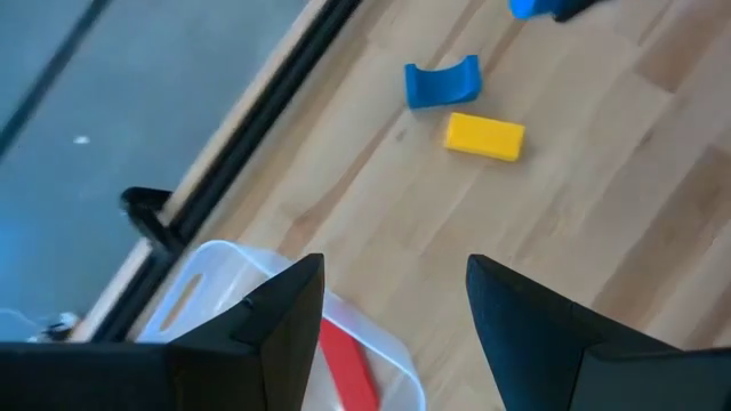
> Would you say the yellow block near (481, 136) is wider than 6 cm?
Nope
> If the camera stays put, does the yellow block near (481, 136) need to go right or left to end up horizontally centred?
Left
